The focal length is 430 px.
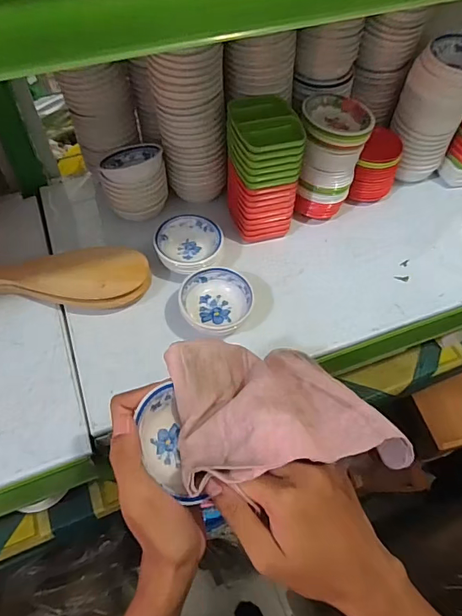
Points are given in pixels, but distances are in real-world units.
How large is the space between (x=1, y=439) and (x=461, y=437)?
0.717m

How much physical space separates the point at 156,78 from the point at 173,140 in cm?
7.4

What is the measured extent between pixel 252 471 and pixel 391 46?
0.568m

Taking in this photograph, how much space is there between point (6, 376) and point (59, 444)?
0.112 m

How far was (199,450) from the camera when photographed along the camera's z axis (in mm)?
326

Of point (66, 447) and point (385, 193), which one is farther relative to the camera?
point (385, 193)

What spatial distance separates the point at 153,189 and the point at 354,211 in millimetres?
299

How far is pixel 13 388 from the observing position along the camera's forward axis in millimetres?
483

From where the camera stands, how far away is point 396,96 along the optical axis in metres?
0.618

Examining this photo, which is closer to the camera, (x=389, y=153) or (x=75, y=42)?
(x=75, y=42)

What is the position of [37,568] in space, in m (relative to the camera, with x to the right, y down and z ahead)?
(-0.317, 0.426, 0.702)

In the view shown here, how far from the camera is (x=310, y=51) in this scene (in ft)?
1.796

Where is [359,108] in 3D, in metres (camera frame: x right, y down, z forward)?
(0.163, -0.255, 0.558)

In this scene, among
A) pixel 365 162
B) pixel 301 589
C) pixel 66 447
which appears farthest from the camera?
pixel 365 162

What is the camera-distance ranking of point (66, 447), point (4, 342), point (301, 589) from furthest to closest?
point (4, 342)
point (66, 447)
point (301, 589)

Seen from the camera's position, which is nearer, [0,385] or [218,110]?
[0,385]

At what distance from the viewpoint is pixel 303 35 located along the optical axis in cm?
53.2

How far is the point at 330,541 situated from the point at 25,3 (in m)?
0.382

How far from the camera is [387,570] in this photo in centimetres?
29.0

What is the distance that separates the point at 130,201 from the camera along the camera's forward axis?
589mm

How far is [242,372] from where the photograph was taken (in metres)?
0.380

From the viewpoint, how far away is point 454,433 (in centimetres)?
76.4

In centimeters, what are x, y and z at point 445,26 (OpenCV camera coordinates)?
(28.3, -37.3, 58.2)
